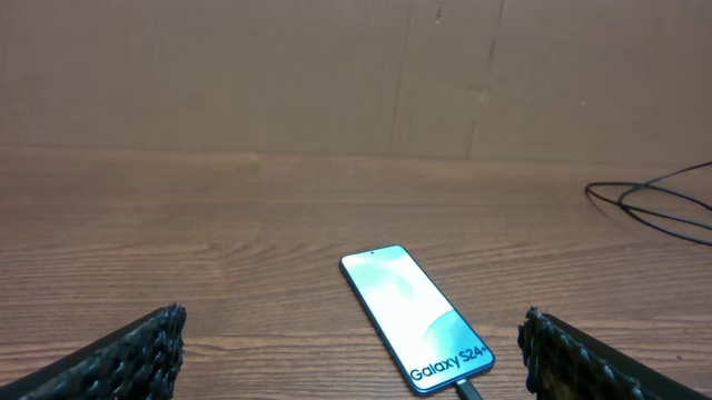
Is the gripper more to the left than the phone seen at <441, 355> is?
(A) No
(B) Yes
(B) Yes
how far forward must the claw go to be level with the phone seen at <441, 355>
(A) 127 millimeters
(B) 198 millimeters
(A) 127 millimeters
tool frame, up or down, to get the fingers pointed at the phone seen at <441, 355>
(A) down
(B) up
(A) down
